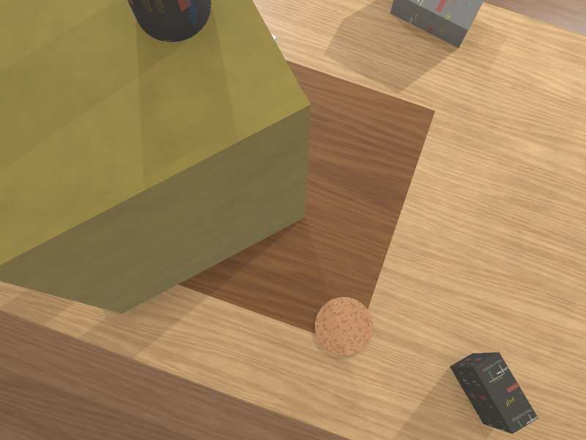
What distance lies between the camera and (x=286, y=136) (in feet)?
2.626

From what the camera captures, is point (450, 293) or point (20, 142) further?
point (450, 293)

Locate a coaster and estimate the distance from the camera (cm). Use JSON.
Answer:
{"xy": [343, 325], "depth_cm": 129.6}

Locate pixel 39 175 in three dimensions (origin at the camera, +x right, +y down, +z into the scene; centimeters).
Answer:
(-21.1, -3.7, 73.4)

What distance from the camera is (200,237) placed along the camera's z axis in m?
1.055

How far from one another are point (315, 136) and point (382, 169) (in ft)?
0.375

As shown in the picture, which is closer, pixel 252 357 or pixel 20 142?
pixel 20 142

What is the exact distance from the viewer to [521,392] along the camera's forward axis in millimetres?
1111

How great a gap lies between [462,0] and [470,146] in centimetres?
21.7

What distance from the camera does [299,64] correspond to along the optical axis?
4.477 feet

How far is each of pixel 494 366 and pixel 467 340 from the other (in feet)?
0.592

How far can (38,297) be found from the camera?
1.310 meters

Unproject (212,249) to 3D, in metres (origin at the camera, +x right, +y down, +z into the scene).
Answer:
(-0.107, 0.040, 1.179)

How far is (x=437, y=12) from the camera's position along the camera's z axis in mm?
1297

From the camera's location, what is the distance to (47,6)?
2.484 ft

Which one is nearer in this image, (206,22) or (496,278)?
(206,22)

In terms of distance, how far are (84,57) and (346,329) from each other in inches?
26.50

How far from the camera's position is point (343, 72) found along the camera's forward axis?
4.468 ft
